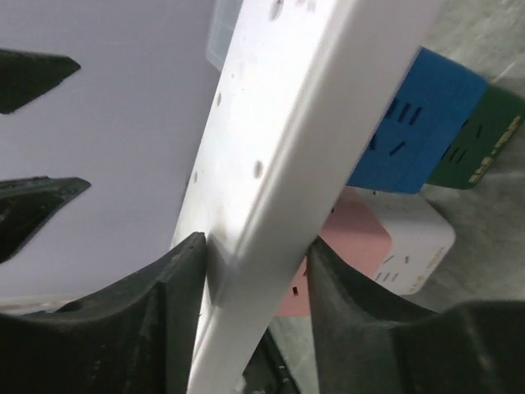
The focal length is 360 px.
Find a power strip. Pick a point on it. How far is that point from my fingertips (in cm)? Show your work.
Where the fingertips would meet: pixel (256, 239), depth ≈ 14.9 cm
Power strip: pixel (442, 89), depth ≈ 14.6 cm
Ahead = object depth − fingertip depth = 14.6 − 14.9 = -0.3 cm
Right of the fingertips ≈ 7.6 cm
Down from the fingertips ≈ -6.2 cm
Total distance = √(ahead² + right² + down²) = √((-0.3)² + 7.6² + (-6.2)²) = 9.8 cm
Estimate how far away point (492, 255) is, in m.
0.202
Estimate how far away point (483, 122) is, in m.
0.174
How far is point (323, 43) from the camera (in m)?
0.090
